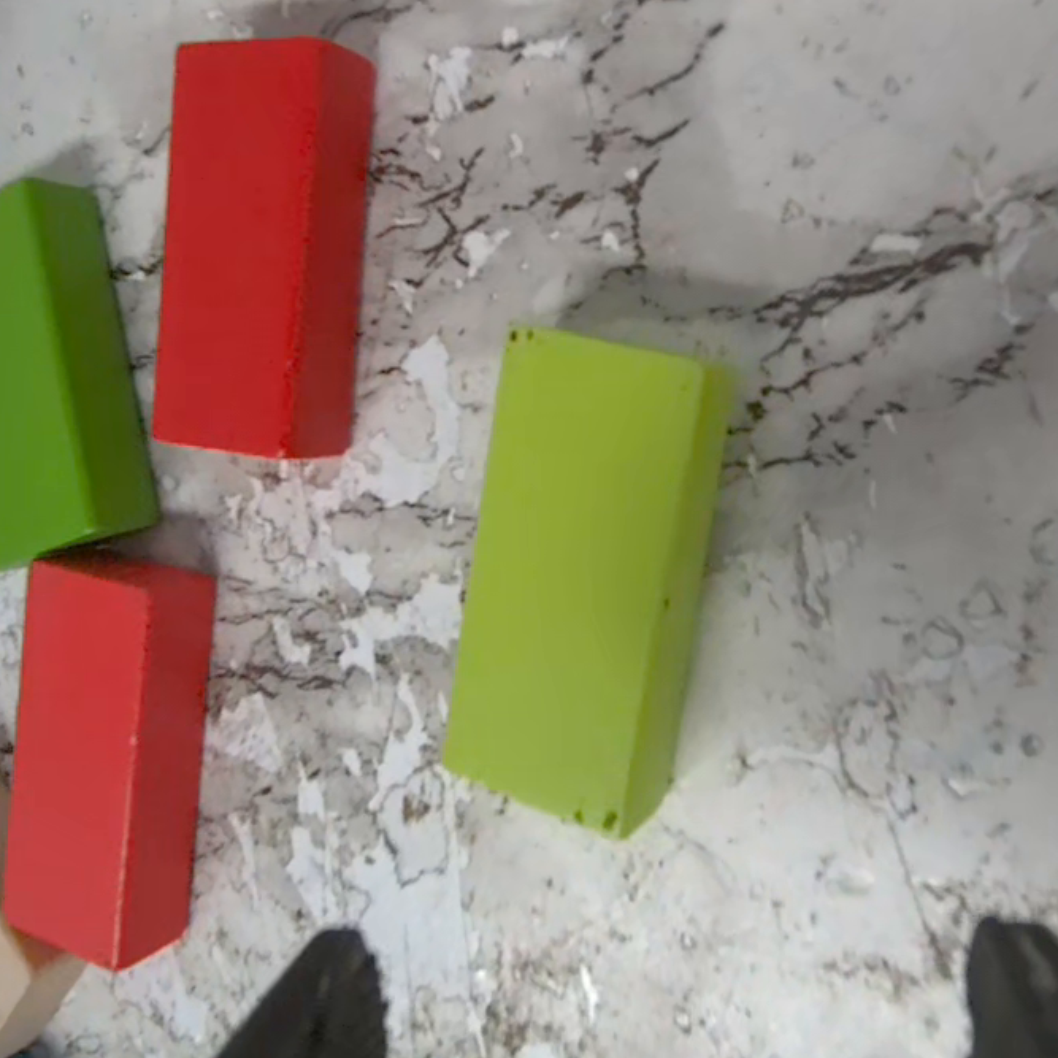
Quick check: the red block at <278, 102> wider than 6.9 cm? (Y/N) N.
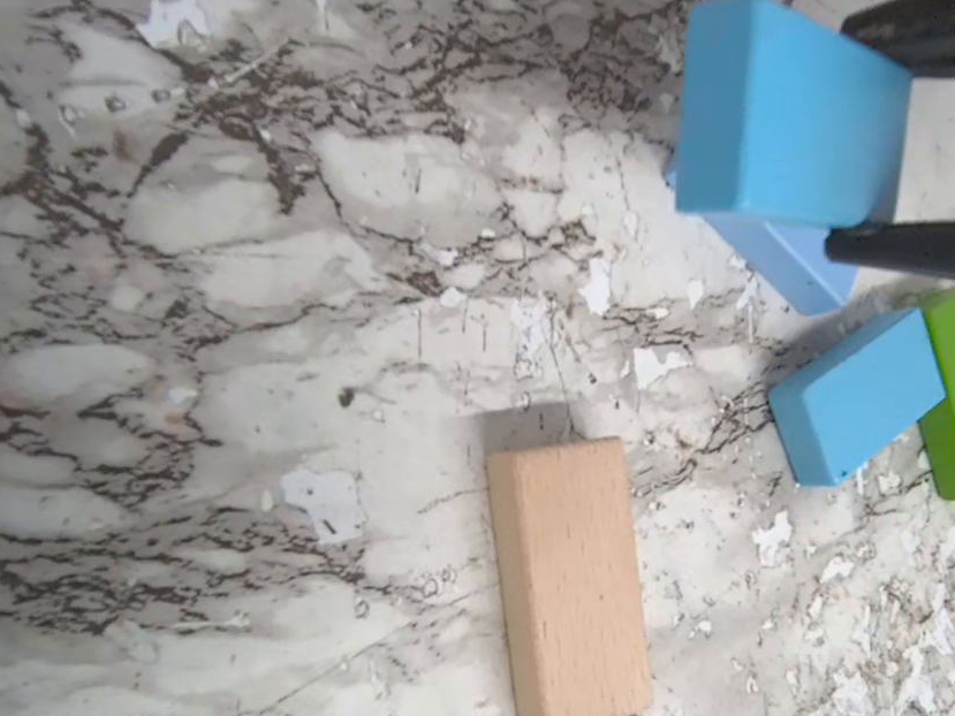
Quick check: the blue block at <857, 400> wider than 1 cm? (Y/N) Y.
